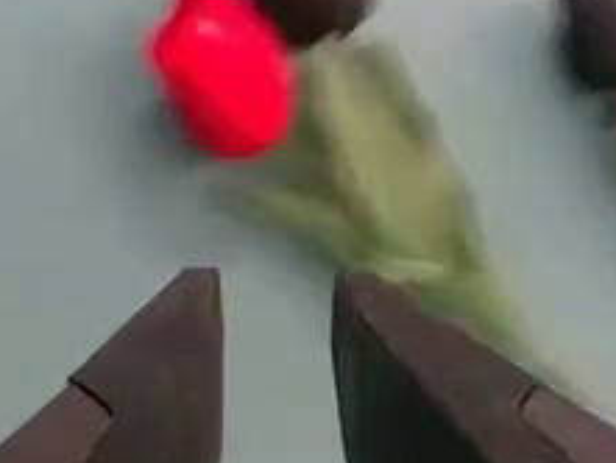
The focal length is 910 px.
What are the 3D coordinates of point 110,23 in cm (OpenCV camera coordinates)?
(-5.4, -5.6, 23.8)

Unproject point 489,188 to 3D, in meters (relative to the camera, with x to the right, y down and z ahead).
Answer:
(0.062, -0.016, 0.325)

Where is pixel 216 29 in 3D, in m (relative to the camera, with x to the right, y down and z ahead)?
(-0.023, -0.051, 0.223)

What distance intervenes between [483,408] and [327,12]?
0.640ft

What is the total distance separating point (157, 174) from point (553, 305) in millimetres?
164

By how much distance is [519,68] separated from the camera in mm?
349

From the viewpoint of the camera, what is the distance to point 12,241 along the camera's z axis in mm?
211

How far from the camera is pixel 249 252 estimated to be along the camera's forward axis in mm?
255

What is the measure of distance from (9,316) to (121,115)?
6.1 cm

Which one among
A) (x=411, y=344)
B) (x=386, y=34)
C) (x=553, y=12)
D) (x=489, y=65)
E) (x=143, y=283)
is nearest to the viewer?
(x=411, y=344)

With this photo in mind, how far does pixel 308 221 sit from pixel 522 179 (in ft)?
0.36

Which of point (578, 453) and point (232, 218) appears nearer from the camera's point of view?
point (578, 453)

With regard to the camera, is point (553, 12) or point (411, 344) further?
point (553, 12)

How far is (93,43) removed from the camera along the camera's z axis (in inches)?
9.20

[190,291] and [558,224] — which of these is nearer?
[190,291]

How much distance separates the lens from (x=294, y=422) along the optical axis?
255 mm

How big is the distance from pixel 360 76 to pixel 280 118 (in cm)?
5.6

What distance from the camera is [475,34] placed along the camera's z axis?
0.34 meters

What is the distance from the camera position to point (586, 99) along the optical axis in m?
0.37

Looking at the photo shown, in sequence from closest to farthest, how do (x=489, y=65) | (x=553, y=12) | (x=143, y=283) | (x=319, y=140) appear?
(x=143, y=283) → (x=319, y=140) → (x=489, y=65) → (x=553, y=12)

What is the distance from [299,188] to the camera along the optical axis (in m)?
0.27

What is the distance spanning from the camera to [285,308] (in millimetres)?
260

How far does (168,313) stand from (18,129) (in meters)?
0.14
